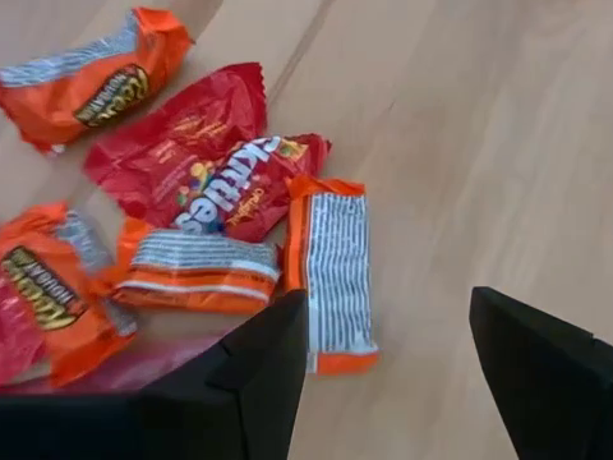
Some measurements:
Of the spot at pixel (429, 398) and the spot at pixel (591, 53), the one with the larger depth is the spot at pixel (591, 53).
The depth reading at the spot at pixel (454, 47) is 206 millimeters.
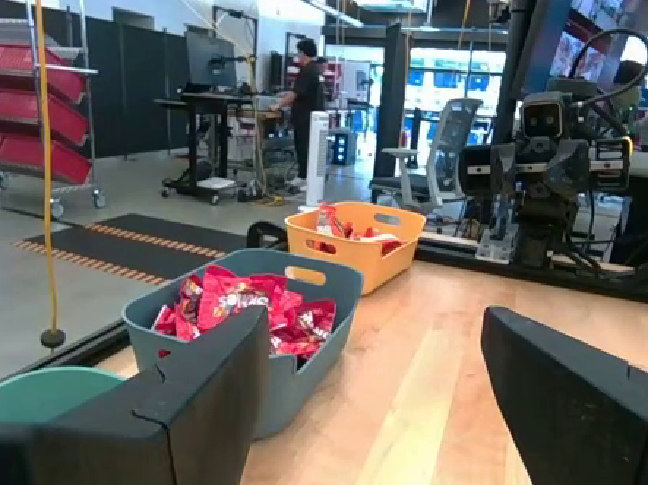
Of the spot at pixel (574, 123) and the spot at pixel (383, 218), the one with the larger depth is the spot at pixel (383, 218).
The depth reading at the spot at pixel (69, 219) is 3789 millimeters.
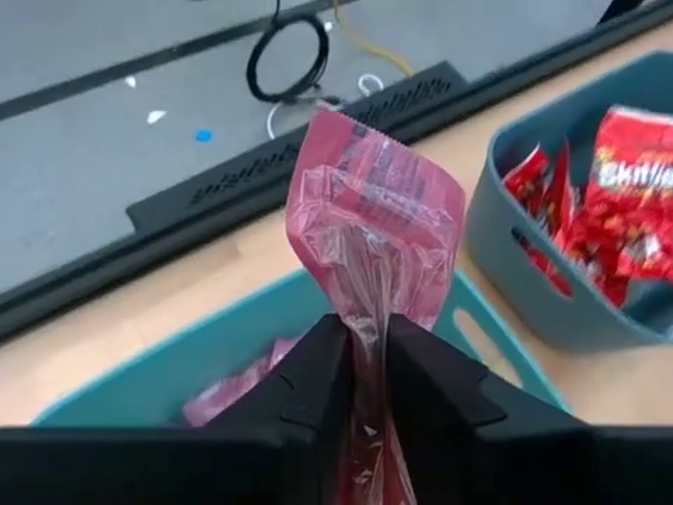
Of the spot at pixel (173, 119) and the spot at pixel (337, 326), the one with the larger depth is the spot at pixel (173, 119).
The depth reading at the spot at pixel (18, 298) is 243 millimeters.
